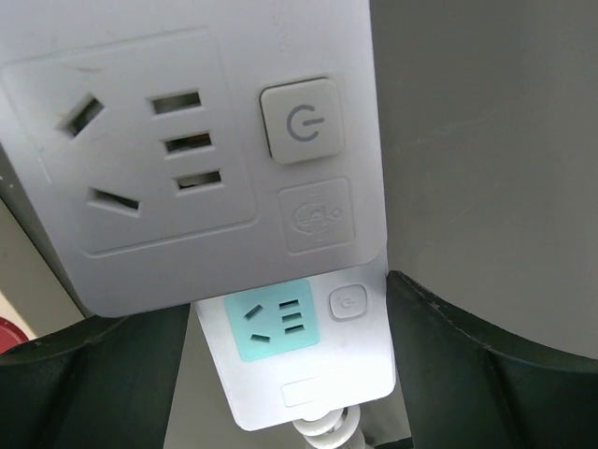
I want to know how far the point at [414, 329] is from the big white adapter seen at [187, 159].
8.3 cm
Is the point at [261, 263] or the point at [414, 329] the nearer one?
the point at [261, 263]
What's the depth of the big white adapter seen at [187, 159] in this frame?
7.9 cm
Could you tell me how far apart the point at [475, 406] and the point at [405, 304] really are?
4.9 cm
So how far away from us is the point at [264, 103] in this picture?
7.6 cm
